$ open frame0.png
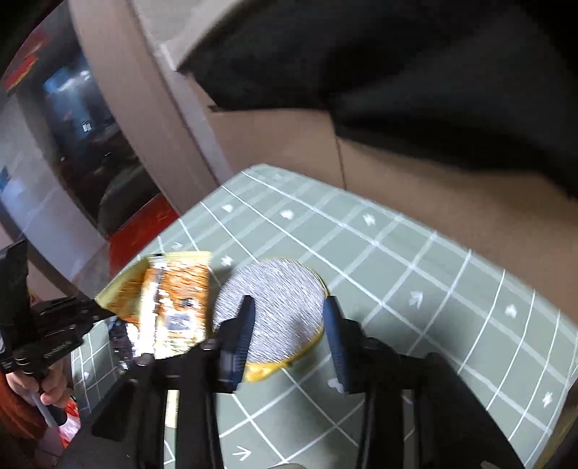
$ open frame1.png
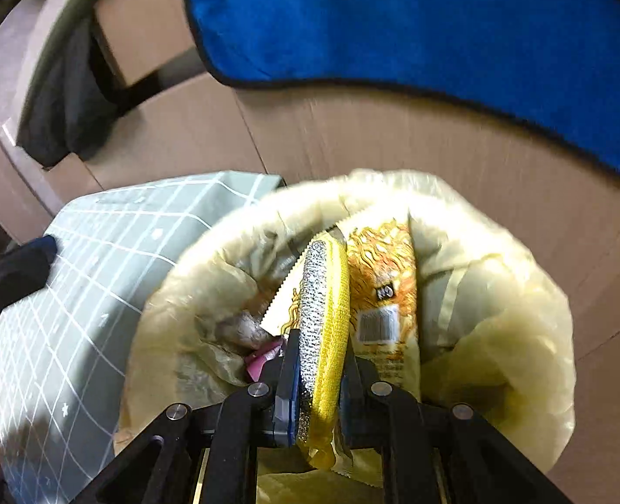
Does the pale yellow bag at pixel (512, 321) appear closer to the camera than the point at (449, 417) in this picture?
No.
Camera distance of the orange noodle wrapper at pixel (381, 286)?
5.1 inches.
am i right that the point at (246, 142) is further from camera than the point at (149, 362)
Yes.
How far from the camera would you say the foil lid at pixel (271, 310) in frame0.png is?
7.5 inches.
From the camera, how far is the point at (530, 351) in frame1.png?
3.2 inches.
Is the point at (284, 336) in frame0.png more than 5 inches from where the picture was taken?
Yes.
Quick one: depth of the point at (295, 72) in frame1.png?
6.0 inches.
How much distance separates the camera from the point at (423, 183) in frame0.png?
7.6 inches.
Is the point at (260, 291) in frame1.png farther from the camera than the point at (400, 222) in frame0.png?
No.
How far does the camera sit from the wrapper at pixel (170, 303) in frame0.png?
7.4 inches.
